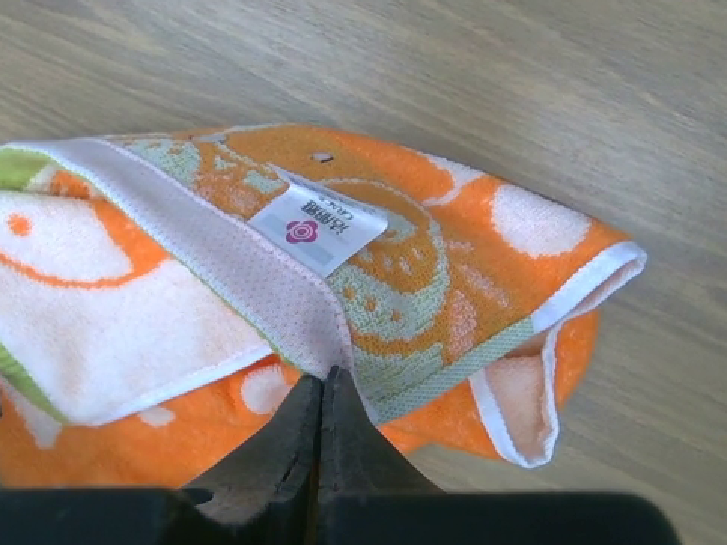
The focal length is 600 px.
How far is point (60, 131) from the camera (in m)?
0.25
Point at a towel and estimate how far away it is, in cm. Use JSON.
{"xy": [142, 286], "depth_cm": 24.1}
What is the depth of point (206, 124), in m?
0.23
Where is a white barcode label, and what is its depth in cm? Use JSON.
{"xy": [319, 226], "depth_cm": 18.1}
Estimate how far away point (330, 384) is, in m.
0.13
